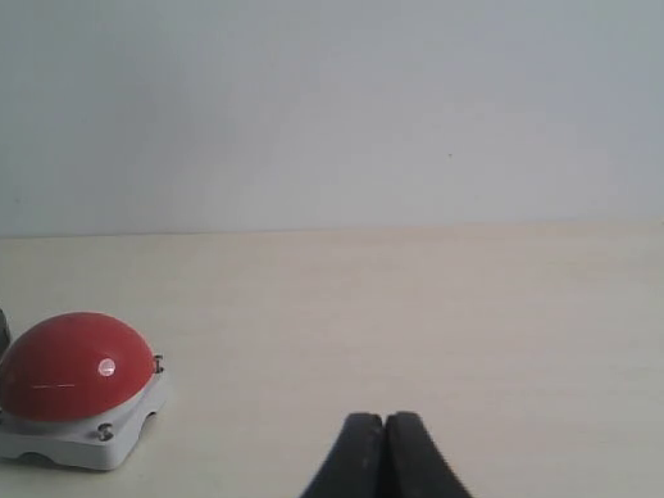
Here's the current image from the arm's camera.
Q1. The gripper tips — how far from the red button, in centimeters? Round it. Tell me briefly.
A1. The distance separating the red button from the fingertips is 32 centimeters.

